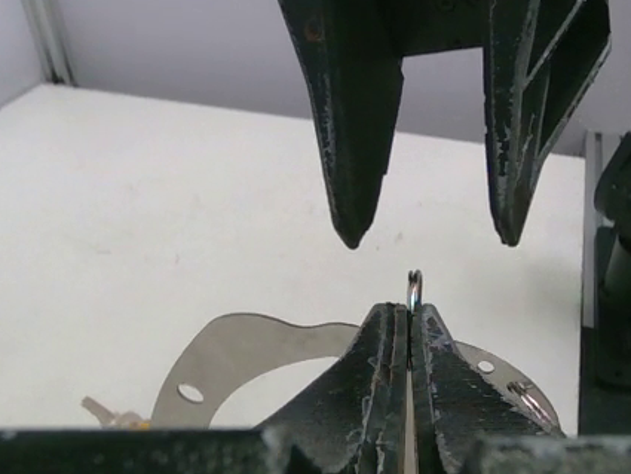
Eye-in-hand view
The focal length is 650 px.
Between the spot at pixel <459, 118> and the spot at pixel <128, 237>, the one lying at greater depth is the spot at pixel <459, 118>.
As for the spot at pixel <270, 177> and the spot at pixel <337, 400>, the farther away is the spot at pixel <270, 177>.
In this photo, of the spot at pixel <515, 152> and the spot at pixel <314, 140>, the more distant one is the spot at pixel <314, 140>.
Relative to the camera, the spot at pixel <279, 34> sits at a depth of 81 centimetres.
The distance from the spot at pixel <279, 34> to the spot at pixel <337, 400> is 78 centimetres.
